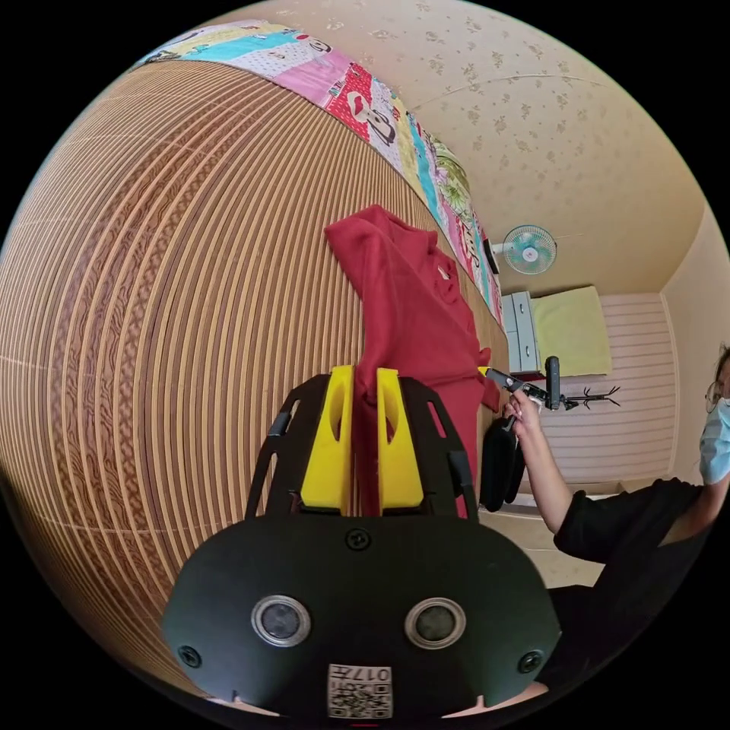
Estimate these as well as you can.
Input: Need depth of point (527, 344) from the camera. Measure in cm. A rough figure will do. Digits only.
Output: 212
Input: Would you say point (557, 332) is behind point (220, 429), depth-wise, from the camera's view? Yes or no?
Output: Yes.
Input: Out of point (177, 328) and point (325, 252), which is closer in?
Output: point (177, 328)
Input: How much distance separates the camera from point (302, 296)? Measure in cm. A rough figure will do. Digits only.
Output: 18
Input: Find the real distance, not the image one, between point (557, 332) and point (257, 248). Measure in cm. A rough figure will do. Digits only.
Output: 306
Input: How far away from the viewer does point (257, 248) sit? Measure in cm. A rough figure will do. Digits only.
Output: 15
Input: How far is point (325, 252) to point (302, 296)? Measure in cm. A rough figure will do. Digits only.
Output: 6
